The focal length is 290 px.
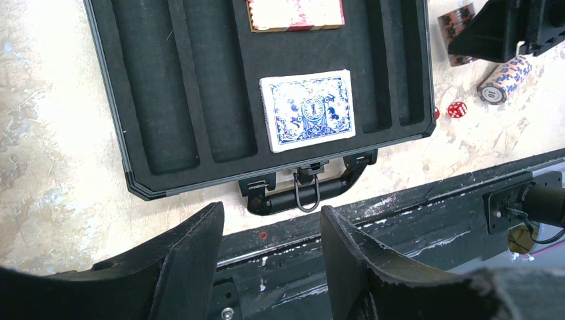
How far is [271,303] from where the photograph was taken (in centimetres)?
33.9

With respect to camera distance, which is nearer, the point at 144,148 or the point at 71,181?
the point at 144,148

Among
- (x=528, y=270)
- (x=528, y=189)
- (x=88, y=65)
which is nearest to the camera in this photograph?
(x=88, y=65)

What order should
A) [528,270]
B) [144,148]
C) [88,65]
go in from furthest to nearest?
1. [528,270]
2. [88,65]
3. [144,148]

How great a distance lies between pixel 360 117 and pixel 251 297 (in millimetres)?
237

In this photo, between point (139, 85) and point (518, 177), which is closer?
point (139, 85)

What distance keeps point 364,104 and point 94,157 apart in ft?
0.922

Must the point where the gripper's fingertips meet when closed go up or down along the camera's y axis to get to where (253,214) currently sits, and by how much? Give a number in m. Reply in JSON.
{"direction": "down", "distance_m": 0.033}

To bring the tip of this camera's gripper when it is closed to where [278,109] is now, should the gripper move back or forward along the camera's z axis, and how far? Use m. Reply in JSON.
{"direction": "forward", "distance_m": 0.112}

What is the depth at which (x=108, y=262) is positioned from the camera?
7.6 centimetres

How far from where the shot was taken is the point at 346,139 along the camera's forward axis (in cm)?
29.6

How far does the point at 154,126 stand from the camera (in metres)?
0.251

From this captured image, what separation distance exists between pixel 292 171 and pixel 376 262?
0.242m

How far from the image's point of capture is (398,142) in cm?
32.2

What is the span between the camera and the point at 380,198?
1.285 feet

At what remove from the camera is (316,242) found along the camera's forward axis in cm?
35.6

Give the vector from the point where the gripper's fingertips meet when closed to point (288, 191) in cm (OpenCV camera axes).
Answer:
(1.0, 0.9, 16.7)

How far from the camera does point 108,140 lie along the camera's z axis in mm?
267

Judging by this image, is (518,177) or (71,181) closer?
(71,181)

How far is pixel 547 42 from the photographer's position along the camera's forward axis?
0.926 feet

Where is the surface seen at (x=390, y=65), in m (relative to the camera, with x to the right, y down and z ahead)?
(0.112, -0.104, 0.310)

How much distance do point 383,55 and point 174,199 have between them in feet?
0.881

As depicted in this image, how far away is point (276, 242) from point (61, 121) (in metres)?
0.246

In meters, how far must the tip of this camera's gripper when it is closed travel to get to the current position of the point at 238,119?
0.145

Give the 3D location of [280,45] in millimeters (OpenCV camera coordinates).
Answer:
(-5, -105, 261)

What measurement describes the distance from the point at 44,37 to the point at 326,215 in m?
0.282

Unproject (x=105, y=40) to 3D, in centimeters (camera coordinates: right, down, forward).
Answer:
(-13.7, -9.1, 21.5)
